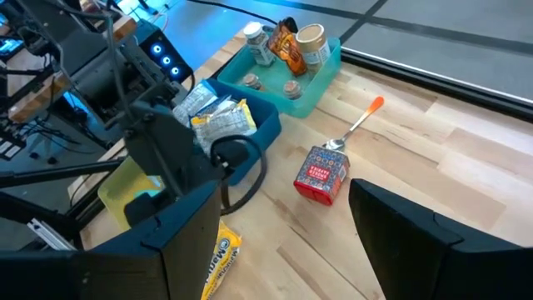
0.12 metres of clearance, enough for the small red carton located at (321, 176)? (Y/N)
Y
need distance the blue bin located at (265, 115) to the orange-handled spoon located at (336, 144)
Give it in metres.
0.164 metres
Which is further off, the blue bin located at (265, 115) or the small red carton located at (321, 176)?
The blue bin
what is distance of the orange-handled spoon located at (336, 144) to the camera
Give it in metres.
0.504 metres
